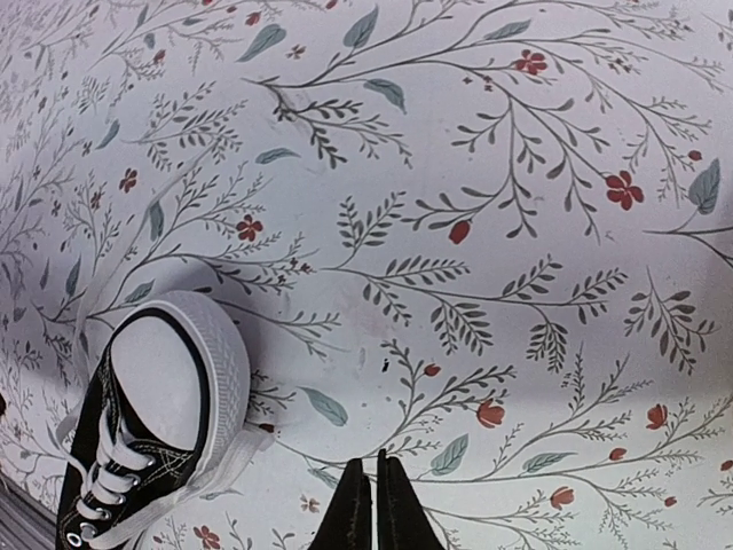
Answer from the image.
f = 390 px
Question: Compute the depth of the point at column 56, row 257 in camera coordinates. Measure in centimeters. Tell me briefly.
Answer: It's about 23.1 cm away.

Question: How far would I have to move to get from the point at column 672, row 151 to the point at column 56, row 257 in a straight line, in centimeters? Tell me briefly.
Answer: Roughly 39.5 cm.

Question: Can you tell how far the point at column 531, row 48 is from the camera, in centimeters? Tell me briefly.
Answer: The camera is 16.1 cm from the point at column 531, row 48.

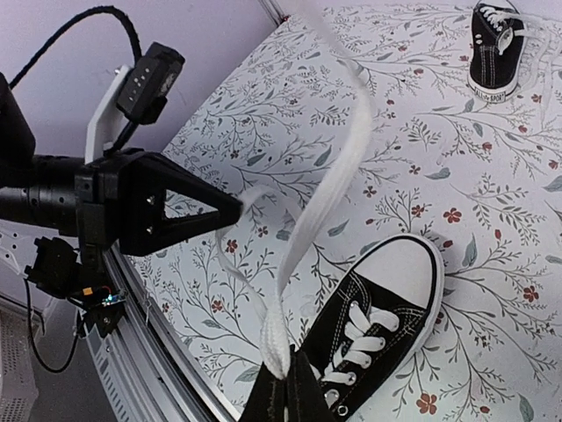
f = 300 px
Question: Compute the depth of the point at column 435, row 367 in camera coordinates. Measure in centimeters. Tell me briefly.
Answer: It's about 19.5 cm away.

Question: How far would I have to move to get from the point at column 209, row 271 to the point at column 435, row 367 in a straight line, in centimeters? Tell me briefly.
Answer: Roughly 27.8 cm.

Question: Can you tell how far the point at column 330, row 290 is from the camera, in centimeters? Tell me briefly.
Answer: The camera is 27.8 cm from the point at column 330, row 290.

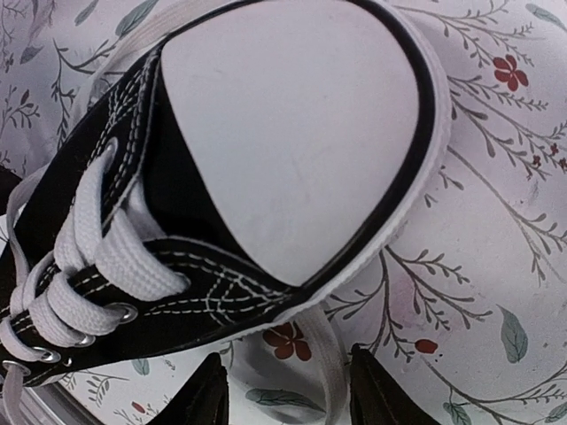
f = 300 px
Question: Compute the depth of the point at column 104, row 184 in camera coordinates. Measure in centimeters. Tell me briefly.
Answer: It's about 6.1 cm away.

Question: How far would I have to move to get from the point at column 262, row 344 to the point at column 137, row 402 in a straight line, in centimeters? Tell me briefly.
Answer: Roughly 8.3 cm.

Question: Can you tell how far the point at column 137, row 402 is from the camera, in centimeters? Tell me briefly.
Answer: The camera is 11.8 cm from the point at column 137, row 402.

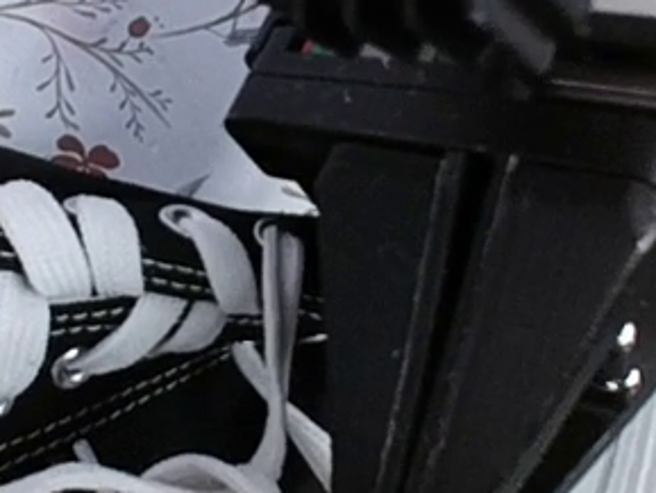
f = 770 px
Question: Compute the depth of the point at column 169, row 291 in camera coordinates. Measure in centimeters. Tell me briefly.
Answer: It's about 12.3 cm away.

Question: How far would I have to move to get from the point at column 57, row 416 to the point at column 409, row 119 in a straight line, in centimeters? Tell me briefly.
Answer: Roughly 7.6 cm.

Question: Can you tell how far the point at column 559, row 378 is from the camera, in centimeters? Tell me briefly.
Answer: The camera is 9.0 cm from the point at column 559, row 378.

